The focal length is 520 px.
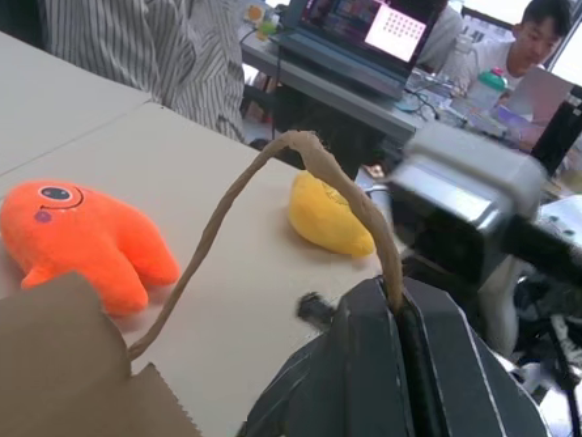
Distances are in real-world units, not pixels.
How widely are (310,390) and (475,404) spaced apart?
0.069 feet

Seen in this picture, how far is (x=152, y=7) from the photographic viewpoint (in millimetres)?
1036

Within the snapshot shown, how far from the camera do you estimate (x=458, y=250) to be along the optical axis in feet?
0.55

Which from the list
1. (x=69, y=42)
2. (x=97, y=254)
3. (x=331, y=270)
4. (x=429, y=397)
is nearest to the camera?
(x=429, y=397)

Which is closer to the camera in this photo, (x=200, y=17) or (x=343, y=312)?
(x=343, y=312)

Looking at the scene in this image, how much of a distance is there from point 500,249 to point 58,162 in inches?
17.43

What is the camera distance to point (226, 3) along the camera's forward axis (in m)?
1.09

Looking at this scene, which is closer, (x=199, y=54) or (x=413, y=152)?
(x=413, y=152)

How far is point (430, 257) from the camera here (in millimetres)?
178

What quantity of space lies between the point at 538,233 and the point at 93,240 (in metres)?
0.27

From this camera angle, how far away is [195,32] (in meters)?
1.09

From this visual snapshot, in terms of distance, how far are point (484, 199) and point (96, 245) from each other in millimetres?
254

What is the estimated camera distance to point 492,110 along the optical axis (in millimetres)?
1383

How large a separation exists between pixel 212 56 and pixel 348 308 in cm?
112.2

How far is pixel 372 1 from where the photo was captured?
52.35 inches

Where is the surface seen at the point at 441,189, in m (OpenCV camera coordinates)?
(0.049, -0.009, 0.165)

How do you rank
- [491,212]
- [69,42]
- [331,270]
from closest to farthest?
[491,212] < [331,270] < [69,42]

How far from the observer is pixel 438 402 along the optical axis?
5.9 cm

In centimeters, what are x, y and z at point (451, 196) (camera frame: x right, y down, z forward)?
(5.2, -0.7, 16.3)

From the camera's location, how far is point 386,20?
133.3cm

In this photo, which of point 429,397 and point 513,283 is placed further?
point 513,283

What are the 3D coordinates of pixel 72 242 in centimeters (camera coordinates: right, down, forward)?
(-13.4, 1.6, 32.8)
